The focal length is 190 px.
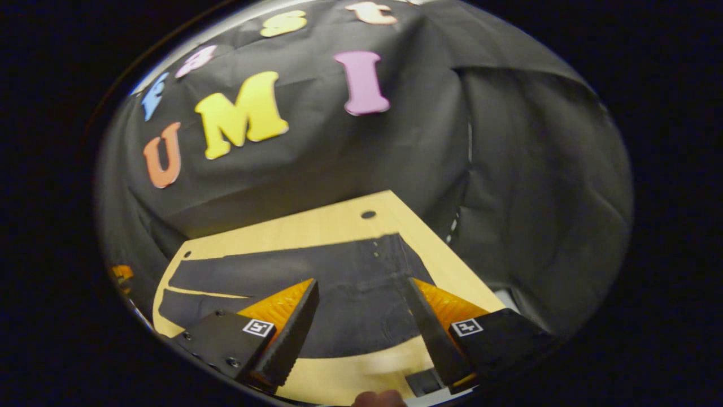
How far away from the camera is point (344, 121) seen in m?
0.553

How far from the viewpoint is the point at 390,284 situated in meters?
0.330

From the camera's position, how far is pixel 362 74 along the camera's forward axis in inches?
18.76

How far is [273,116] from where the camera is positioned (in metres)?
0.484

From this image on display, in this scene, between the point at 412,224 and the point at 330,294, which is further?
the point at 412,224

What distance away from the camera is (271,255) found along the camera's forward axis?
1.527 ft

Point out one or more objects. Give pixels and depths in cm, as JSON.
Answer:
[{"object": "counter", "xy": [316, 226], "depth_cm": 59.3}]

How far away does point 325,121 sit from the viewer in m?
0.537

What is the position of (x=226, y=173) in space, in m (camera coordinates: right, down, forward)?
(-0.503, -0.147, 0.523)

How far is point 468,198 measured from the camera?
796mm

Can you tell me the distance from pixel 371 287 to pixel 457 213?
742 millimetres

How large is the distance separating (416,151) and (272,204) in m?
0.619

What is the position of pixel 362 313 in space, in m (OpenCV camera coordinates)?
(0.000, 0.218, 0.278)

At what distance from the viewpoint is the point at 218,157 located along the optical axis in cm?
48.7

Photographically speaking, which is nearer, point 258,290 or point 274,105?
point 258,290

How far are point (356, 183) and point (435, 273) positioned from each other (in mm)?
482

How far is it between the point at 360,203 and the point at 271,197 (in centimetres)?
34.9

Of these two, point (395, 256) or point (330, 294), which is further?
point (395, 256)
